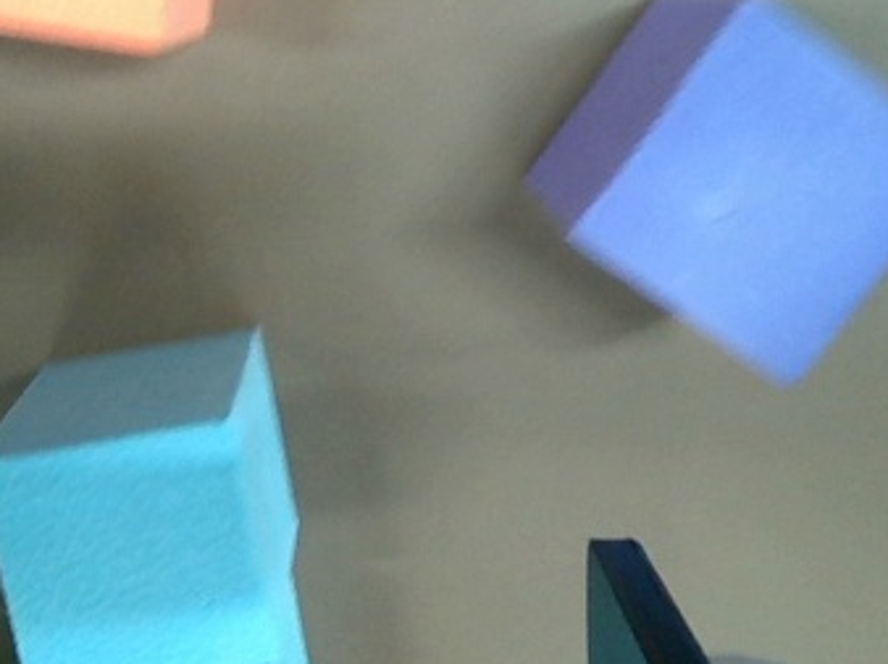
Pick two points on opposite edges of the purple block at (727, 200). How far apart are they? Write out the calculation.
True size: about 6.3 cm
Opposite edges: (656, 301), (837, 47)
Apparent size = sqrt((837 - 656)^2 + (301 - 47)^2) = 312 px
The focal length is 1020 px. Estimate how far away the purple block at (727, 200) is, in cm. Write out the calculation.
Distance from the camera = focal length * true size / apparent size = 1020 * 6.3 / 312 = 20.6 cm
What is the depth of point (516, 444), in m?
0.283
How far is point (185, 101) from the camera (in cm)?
26.4
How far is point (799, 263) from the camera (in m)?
0.212
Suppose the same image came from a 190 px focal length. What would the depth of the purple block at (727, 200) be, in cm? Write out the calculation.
Distance from the camera = focal length * true size / apparent size = 190 * 6.3 / 312 = 3.8 cm
